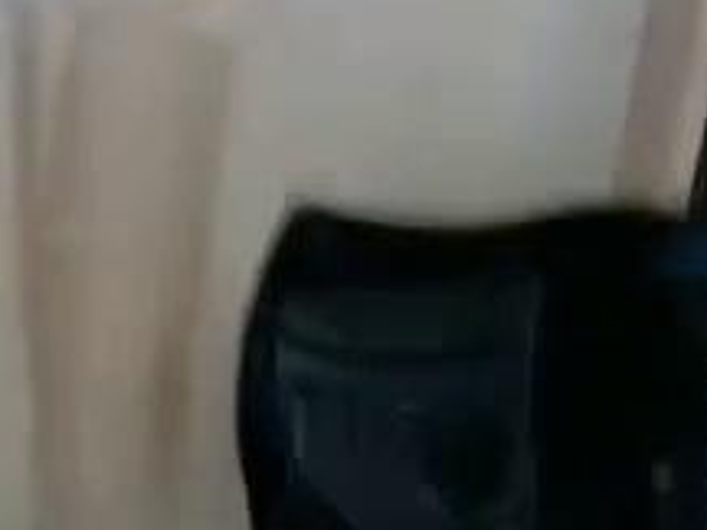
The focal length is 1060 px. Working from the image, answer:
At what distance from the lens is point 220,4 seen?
18.1 cm

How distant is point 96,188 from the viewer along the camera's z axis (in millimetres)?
177

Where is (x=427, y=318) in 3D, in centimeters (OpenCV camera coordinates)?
(1.3, 1.0, 19.8)

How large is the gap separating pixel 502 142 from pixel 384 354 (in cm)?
4.6

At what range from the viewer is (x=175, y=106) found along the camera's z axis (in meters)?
0.180

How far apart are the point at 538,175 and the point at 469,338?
3.6 cm

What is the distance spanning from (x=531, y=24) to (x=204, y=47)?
0.205 ft

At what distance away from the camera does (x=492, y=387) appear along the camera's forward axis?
0.198m

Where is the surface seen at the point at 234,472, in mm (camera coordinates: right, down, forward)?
(-23, 39, 195)

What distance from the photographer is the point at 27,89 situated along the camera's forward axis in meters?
0.170

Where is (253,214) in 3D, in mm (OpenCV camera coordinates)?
(-18, -9, 189)

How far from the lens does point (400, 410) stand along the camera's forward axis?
0.640ft

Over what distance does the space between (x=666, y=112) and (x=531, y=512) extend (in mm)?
84

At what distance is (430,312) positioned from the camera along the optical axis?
198mm

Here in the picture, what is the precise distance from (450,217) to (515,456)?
47 millimetres

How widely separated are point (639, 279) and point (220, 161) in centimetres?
8.1

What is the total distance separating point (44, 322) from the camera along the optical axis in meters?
0.177

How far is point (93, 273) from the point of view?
0.588 feet
